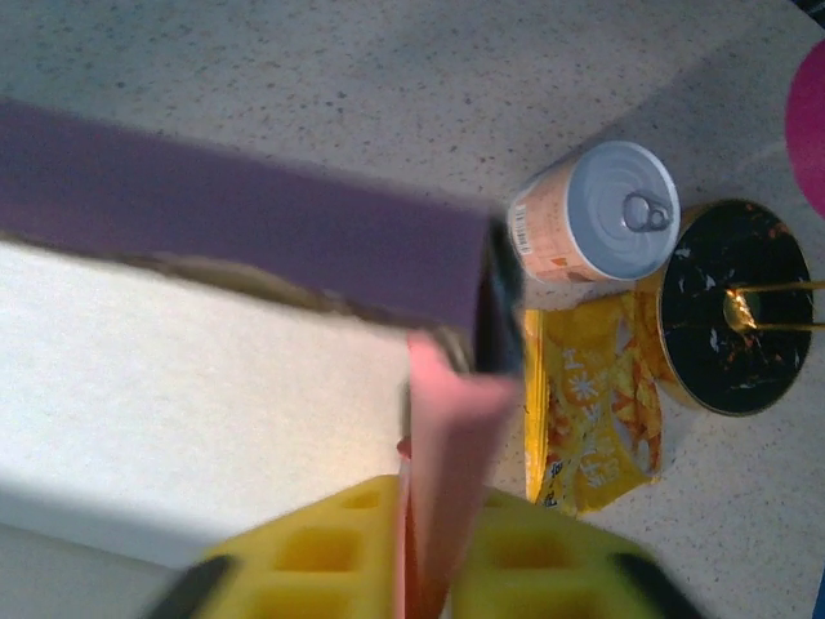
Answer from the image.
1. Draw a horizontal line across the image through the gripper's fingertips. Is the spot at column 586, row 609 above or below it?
The spot at column 586, row 609 appears below the gripper's fingertips in the image.
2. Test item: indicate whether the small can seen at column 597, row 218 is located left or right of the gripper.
Right, as far as I can tell.
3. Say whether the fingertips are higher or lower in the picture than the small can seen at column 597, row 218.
In the picture, the fingertips appear lower than the small can seen at column 597, row 218.
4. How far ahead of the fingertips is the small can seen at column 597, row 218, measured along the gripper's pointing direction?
19.3 centimetres ahead.
